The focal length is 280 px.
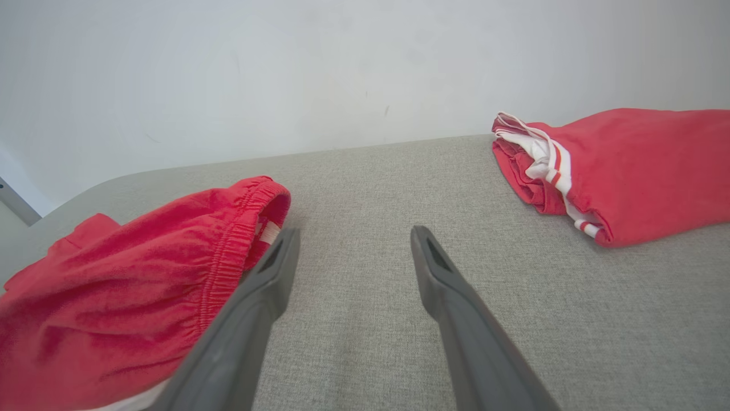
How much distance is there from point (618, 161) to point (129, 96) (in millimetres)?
801

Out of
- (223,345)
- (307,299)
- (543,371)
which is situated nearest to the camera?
(223,345)

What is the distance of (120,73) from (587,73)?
84.3 cm

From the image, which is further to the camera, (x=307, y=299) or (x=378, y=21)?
(x=378, y=21)

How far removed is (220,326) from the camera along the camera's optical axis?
6.5cm

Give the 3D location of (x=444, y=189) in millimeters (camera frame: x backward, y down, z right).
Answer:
(-254, -14, 72)

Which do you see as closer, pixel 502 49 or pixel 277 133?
pixel 502 49

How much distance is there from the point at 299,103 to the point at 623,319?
0.516m

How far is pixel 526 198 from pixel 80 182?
1075mm

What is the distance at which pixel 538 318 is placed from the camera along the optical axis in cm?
14.9

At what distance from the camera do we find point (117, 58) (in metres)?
0.530

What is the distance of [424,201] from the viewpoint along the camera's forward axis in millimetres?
243

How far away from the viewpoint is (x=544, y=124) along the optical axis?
0.949ft

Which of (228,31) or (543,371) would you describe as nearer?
(543,371)

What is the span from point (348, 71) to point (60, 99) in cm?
69.1

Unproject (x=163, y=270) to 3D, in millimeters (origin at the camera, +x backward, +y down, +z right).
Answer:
(-141, 34, -103)

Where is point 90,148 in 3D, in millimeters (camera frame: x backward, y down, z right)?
(-677, -141, -687)

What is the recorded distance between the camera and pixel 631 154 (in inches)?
8.08

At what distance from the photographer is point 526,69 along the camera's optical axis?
0.423 m

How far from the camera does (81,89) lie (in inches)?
23.04

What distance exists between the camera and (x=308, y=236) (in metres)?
0.231

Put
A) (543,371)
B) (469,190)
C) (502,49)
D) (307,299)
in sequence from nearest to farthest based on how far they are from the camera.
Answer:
(543,371), (307,299), (469,190), (502,49)

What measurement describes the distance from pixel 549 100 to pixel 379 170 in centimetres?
33.5
